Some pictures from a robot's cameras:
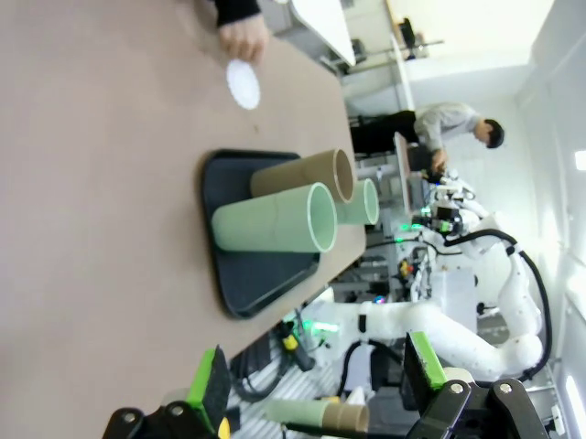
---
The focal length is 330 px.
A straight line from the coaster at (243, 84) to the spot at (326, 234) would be 32 centimetres long.
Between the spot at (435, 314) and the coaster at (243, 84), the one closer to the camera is the coaster at (243, 84).
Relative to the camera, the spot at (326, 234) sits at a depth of 45 centimetres.
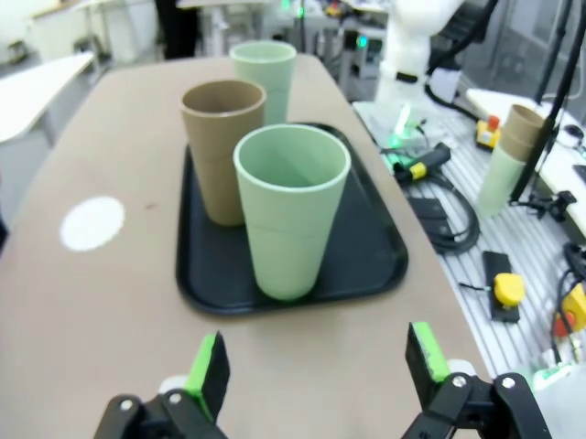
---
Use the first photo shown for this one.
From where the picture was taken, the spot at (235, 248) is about 46 centimetres away.
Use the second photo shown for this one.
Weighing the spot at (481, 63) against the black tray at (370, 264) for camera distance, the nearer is the black tray at (370, 264).
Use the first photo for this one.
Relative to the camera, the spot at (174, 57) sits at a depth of 42 centimetres.
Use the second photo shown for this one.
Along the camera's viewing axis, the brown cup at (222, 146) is 31 centimetres out.
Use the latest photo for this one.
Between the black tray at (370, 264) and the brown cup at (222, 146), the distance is 21 centimetres.
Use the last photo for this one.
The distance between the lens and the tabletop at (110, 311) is 32 centimetres.
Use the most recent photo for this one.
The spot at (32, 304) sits 31 centimetres from the camera.
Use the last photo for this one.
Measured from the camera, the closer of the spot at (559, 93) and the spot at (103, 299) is the spot at (103, 299).
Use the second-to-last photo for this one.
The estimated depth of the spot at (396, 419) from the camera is 336 centimetres.
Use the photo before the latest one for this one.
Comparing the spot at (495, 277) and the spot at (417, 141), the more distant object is the spot at (495, 277).
